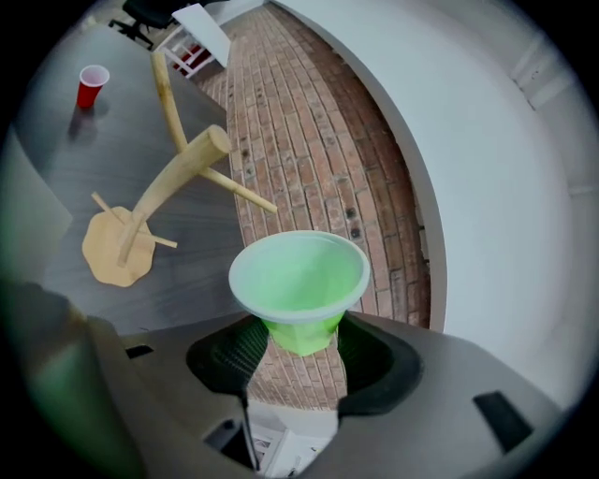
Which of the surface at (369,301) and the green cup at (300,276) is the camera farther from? the surface at (369,301)
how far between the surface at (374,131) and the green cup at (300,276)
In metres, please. around 0.630 m
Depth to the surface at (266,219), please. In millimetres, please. around 560 mm
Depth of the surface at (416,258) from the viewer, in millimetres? around 439 mm
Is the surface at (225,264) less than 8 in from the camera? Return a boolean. false
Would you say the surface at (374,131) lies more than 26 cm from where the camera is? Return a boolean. true
